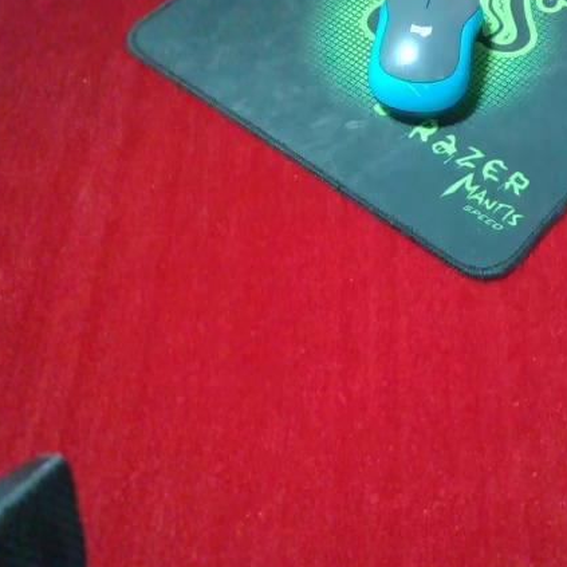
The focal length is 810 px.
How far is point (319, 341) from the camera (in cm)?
38.2
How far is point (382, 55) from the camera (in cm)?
43.0
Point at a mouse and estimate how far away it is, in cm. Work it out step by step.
Location: (420, 66)
Endpoints: (375, 36), (472, 57)
Size in pixels = sqrt((472 - 375)^2 + (57 - 36)^2) = 99 px
Actual size ≈ 5.3 cm
Depth = focal length * actual size / size in pixels = 810 * 5.3 / 99 = 43.4 cm
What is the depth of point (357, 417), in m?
0.363
